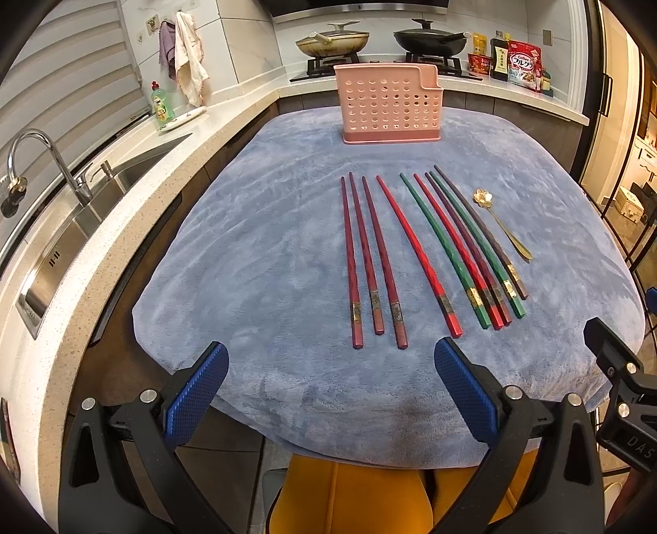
Question: How much farther than the small gold spoon seen at (499, 222) is the spot at (379, 80) from the camera?
Answer: About 6.3 centimetres.

Question: How much farther than the spot at (219, 367) is the pink perforated utensil holder seen at (388, 107) from the camera?
Answer: About 25.5 centimetres.

Question: How much farther than the spot at (436, 88) is the spot at (275, 142) from the camera?
Answer: About 12.7 centimetres.

Question: What's the camera's distance to the blue-grey cloth seen at (267, 255)?
Answer: About 26.5 centimetres.

Question: Range to the spot at (513, 243)?
Answer: About 23.2 centimetres.

Question: In this picture, how far from the camera is the spot at (227, 266)?
Answer: About 26.3 centimetres.

Question: Distance of the spot at (546, 248) from the lens?
Answer: About 21.9 centimetres.

